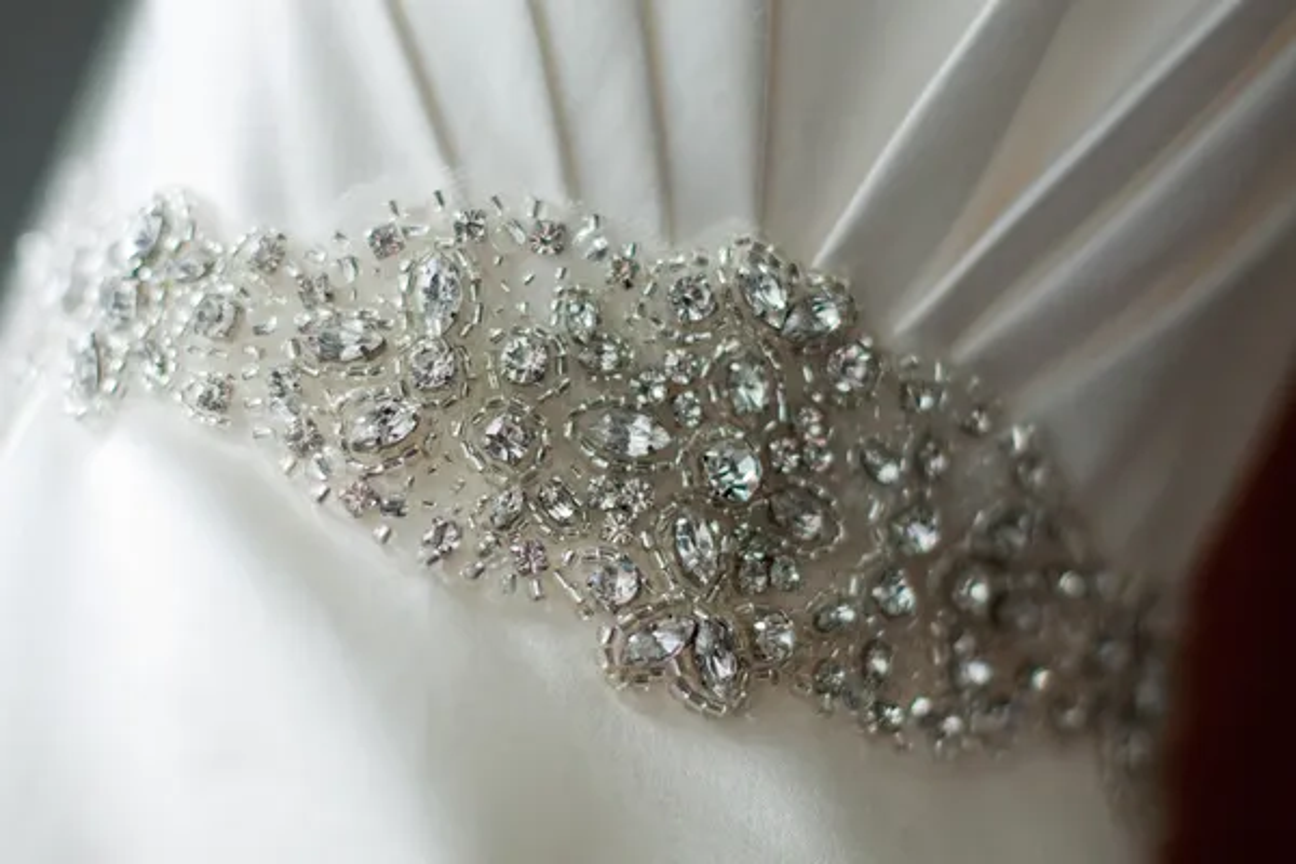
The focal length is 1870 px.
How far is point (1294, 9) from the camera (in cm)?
32.2
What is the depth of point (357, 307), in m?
0.293
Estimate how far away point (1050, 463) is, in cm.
32.1
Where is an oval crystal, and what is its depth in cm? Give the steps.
Position in the image: (623, 435)
Endpoints: (582, 428), (670, 443)
Size in the image = √((670 − 582)² + (443 − 428)²) = 89 px
Physical size ≈ 1.4 cm
Distance = focal length × physical size / size in the image = 1870 × 1.4 / 89 = 29.4 cm
